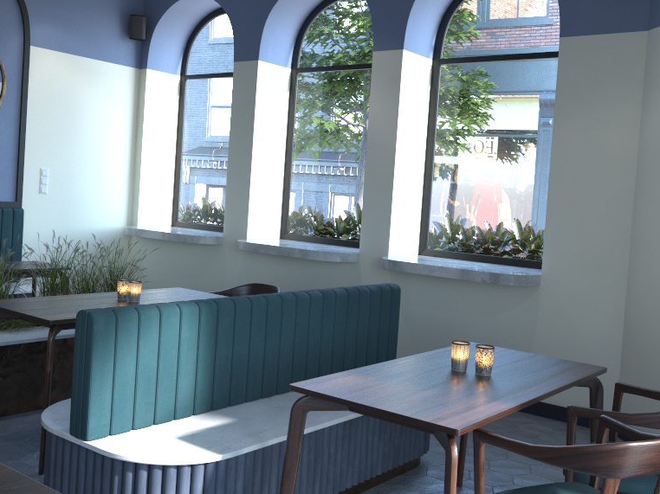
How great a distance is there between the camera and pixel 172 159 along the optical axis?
850cm

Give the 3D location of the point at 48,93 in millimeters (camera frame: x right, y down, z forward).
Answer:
(-2714, -1476, 7328)

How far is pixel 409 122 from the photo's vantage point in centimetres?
634

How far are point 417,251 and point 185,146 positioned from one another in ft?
10.5

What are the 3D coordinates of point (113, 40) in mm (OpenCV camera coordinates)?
(-2234, -2140, 7858)

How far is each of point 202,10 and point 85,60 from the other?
1.35 m

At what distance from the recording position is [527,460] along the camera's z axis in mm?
4507

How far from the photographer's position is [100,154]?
7.86 m

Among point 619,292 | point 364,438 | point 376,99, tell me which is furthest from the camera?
point 376,99

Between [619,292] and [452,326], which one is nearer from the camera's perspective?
[619,292]

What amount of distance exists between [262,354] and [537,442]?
212 centimetres

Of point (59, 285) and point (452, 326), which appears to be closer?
point (59, 285)

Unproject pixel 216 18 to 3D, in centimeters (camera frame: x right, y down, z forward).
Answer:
(-122, -245, 815)

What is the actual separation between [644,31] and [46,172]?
5.41 meters

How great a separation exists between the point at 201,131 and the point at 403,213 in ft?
9.65

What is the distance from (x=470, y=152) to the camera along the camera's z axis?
20.9 feet

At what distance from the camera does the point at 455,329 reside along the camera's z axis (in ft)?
19.4

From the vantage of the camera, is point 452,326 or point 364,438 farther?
point 452,326

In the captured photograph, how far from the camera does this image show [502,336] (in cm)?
567

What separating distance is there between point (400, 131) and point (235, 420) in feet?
11.5

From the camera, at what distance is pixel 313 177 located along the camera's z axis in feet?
24.2

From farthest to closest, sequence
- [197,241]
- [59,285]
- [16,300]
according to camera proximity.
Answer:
[197,241]
[59,285]
[16,300]

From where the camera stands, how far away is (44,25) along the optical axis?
285 inches
